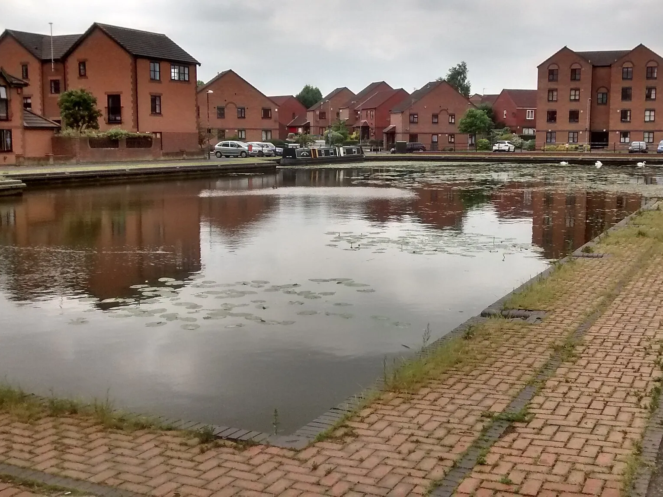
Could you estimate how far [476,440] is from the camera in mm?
5816

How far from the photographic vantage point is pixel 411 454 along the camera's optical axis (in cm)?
566

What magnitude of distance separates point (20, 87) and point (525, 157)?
40.7 meters

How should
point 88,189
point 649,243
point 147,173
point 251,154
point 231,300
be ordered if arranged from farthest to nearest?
point 251,154
point 147,173
point 88,189
point 649,243
point 231,300

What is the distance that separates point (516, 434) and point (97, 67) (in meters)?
61.2

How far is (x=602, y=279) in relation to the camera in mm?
12120

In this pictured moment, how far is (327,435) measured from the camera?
611cm

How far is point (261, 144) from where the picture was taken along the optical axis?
75131mm

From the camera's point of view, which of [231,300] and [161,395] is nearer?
[161,395]

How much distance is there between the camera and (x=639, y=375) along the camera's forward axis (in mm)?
7231

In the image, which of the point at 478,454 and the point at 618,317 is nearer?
the point at 478,454

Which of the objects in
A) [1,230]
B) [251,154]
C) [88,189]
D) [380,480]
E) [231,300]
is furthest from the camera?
[251,154]

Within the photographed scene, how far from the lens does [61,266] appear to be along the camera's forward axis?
50.1 ft

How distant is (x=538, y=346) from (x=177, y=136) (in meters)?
59.0

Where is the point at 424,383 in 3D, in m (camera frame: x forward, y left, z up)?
(7.38, -0.88, -1.28)

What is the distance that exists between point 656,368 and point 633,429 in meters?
1.71

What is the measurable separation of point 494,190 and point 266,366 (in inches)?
1067

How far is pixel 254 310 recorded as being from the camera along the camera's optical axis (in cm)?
1128

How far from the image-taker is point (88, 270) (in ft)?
48.3

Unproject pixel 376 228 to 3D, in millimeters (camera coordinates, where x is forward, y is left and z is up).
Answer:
(20441, -1175, 513)

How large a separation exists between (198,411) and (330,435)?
1748 mm

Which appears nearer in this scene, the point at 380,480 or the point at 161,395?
the point at 380,480

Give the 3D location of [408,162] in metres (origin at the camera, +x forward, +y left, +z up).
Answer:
(66.89, -6.55, 7.37)
